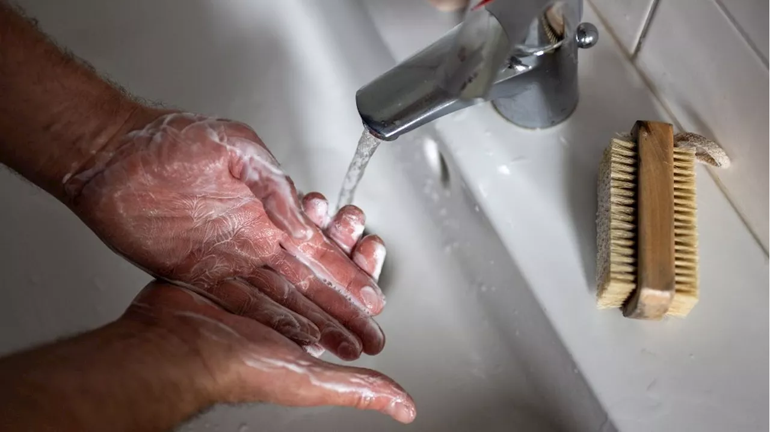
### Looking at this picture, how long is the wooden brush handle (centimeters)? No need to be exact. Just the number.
9

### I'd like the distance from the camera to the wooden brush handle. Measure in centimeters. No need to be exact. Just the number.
41

